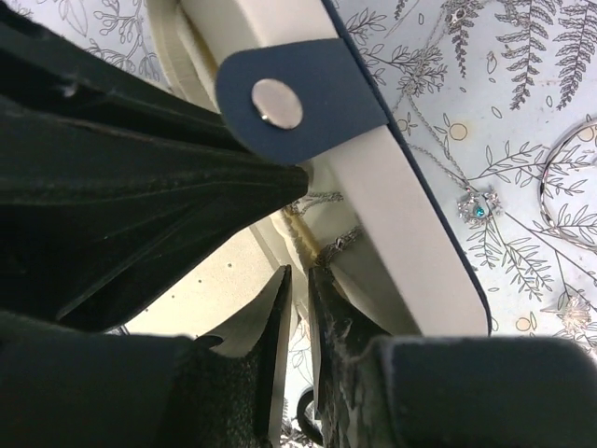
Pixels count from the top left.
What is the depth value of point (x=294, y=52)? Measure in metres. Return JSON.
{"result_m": 0.070}
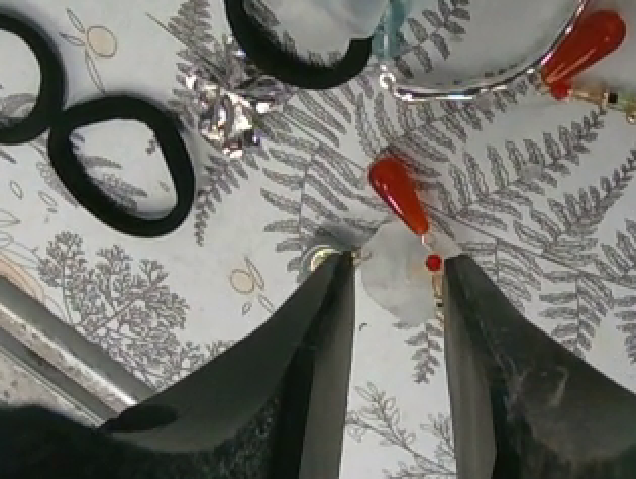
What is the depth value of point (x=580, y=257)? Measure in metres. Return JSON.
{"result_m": 0.186}
